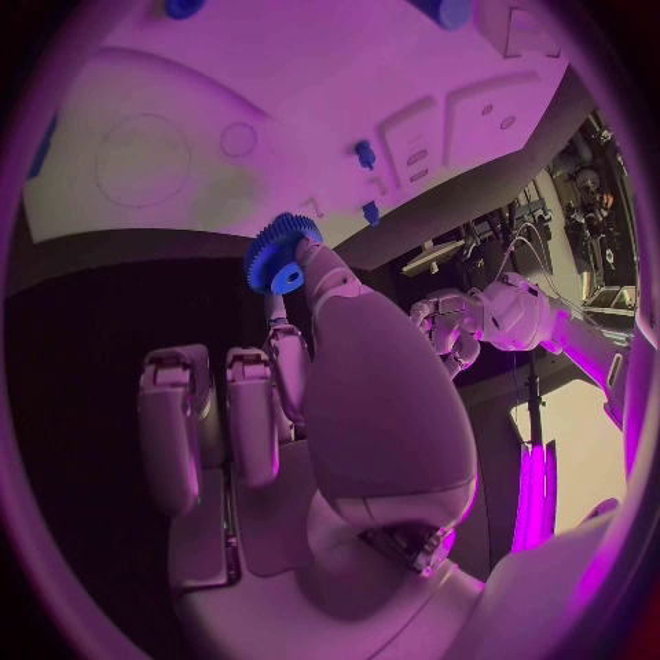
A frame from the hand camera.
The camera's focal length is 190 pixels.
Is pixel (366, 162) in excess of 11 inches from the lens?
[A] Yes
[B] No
B
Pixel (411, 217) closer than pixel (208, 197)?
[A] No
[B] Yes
A
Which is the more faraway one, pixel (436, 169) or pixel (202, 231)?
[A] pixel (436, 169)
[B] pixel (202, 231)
A
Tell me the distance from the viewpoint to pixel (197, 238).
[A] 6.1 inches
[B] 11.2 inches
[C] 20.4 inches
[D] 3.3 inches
A
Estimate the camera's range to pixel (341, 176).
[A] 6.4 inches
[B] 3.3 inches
A
